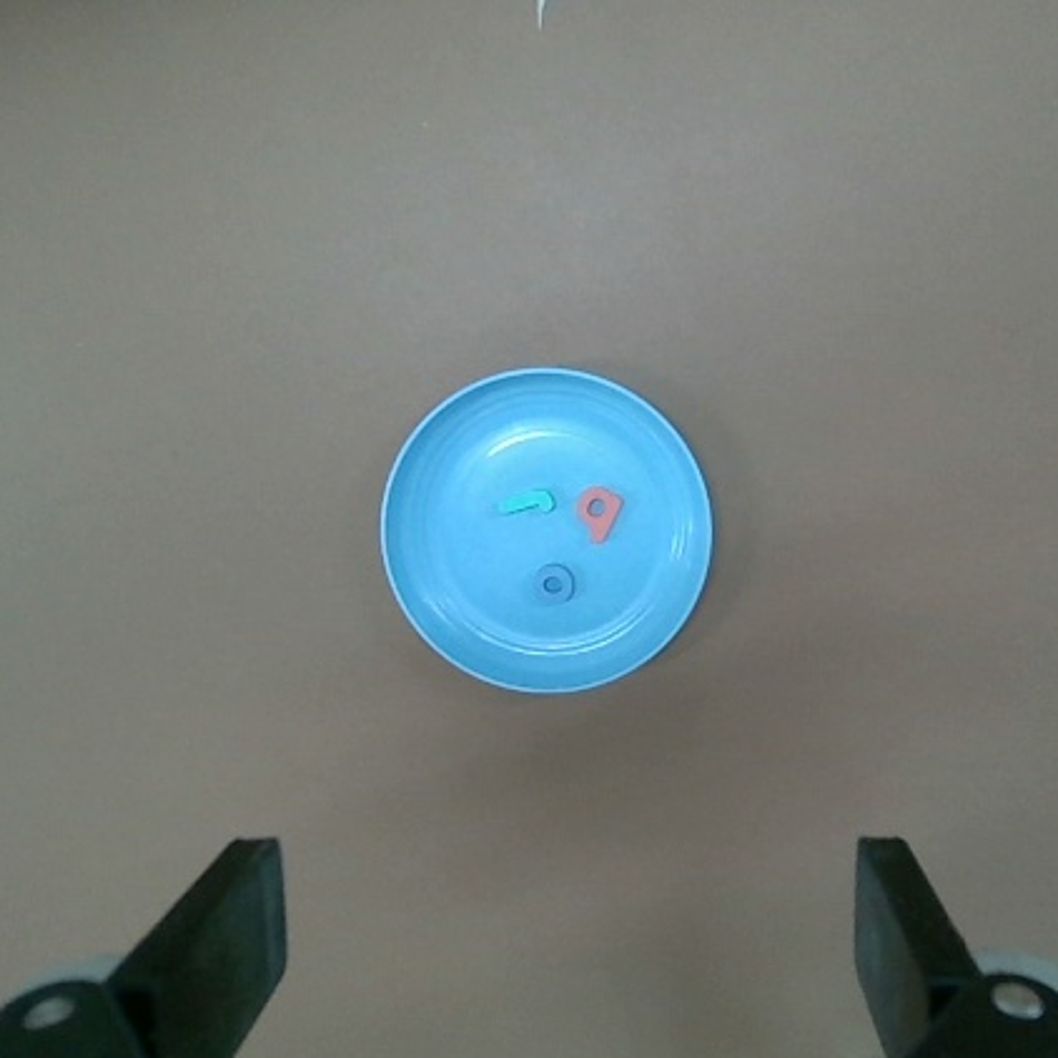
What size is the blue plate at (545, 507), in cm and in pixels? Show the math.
Physical span ≈ 19.7 cm
Opposite edges: (382, 530), (710, 530)
Span in pixels = 710 - 382 = 328 px
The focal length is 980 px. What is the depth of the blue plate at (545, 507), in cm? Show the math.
Distance = focal length × physical span / span in pixels = 980 × 19.7 / 328 = 58.9 cm
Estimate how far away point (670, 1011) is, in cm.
64.9
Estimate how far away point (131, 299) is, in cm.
58.2
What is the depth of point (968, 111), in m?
0.57
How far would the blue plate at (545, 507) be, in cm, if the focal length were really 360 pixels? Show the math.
Distance = focal length × physical span / span in pixels = 360 × 19.7 / 328 = 21.6 cm
